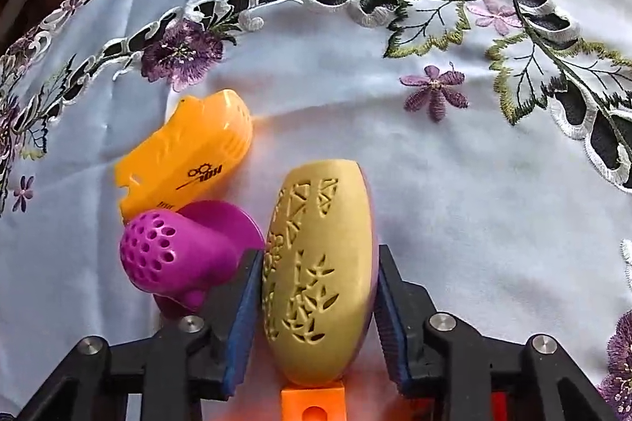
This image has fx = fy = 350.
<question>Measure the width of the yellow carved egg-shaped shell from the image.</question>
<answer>3.5 centimetres</answer>
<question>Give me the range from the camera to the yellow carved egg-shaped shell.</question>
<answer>9.5 centimetres</answer>
